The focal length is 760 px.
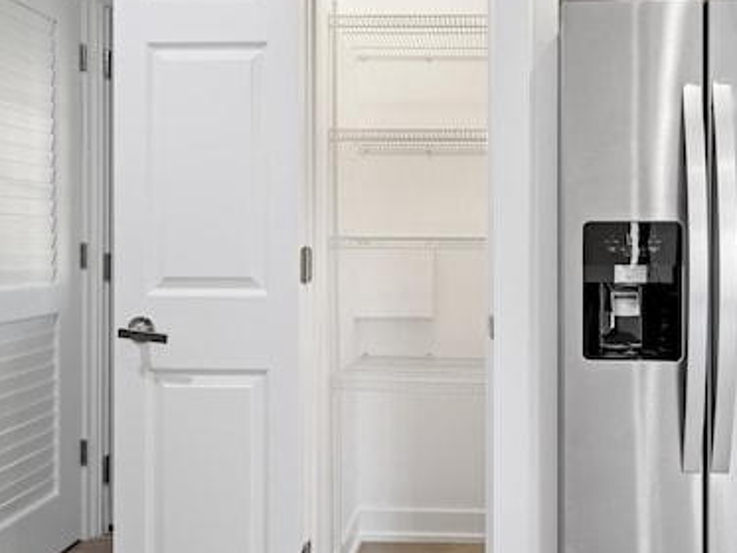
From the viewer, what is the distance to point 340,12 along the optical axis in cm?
263

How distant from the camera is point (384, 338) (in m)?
3.00

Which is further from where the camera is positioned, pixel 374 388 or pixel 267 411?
pixel 374 388

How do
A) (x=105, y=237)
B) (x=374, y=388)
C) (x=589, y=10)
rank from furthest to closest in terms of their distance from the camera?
1. (x=105, y=237)
2. (x=374, y=388)
3. (x=589, y=10)

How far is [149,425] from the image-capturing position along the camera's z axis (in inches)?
79.0

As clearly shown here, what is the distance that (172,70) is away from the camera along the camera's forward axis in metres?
1.93

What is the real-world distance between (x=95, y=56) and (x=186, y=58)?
1.41 m

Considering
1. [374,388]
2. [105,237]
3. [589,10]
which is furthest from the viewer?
[105,237]

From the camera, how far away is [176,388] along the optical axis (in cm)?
199

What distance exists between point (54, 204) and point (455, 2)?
168 centimetres

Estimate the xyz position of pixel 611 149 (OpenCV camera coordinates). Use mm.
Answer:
(584, -307, 1773)

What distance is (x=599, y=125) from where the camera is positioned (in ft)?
5.83

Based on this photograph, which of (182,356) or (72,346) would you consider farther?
(72,346)

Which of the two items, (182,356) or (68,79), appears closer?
(182,356)

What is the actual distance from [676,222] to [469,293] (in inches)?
50.2

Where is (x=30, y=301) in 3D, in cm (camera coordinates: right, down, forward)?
(-117, 8, 287)

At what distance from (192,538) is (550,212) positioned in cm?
122

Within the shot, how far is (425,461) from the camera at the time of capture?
3.05 metres

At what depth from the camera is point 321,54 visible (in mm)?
2161

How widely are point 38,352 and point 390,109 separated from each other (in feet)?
5.09

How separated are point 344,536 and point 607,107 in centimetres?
176

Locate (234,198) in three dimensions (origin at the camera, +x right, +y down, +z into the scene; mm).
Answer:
(-324, -194, 1932)

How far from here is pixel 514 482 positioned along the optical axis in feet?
6.51
